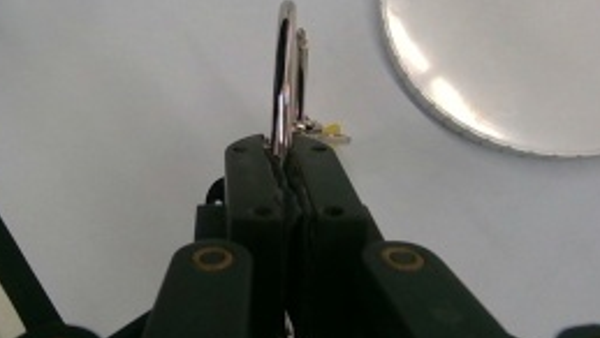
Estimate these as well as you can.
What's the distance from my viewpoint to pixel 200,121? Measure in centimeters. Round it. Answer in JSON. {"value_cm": 29}
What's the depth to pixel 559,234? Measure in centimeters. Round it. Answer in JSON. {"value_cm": 26}
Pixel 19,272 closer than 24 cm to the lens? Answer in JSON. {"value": false}
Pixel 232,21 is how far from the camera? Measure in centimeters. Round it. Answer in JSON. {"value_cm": 29}
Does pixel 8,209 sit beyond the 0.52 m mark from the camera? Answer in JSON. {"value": false}
